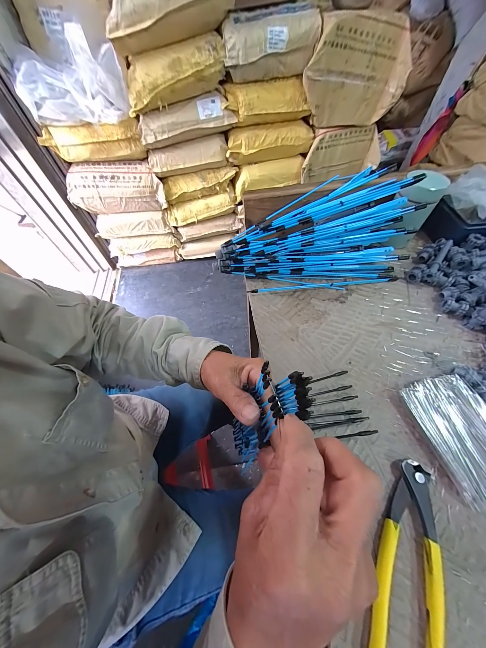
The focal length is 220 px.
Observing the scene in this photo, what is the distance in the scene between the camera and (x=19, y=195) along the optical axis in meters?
1.048

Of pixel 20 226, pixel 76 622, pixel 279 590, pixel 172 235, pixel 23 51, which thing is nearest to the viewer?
pixel 279 590

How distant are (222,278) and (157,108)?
0.803 meters

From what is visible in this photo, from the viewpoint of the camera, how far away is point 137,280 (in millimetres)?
1463

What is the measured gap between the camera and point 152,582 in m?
0.320

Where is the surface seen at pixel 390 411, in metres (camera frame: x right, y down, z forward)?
(0.184, 0.110, 0.282)

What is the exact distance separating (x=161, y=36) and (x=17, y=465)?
125.3 centimetres

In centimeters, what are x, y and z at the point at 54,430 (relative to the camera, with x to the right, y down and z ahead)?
(-16.2, 9.2, 18.9)

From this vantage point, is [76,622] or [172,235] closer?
[76,622]

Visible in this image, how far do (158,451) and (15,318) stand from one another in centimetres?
34.8

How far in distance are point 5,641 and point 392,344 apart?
438 millimetres

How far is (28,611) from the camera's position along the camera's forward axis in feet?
0.455

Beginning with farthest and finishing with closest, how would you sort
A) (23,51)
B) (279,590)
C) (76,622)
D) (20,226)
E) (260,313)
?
(20,226) → (23,51) → (260,313) → (76,622) → (279,590)

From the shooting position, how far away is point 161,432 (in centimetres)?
44.5

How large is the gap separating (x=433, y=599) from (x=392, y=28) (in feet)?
4.960

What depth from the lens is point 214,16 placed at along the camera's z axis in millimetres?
785

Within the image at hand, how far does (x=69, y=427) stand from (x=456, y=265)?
57.6cm

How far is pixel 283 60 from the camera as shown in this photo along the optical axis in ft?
2.871

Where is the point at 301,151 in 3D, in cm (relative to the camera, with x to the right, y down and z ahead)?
(29.1, -86.6, 113.0)

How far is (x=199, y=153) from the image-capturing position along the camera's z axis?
1.078 m

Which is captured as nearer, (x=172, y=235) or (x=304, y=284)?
(x=304, y=284)

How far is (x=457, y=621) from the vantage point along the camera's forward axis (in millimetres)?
189

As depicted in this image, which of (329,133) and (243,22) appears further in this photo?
(329,133)
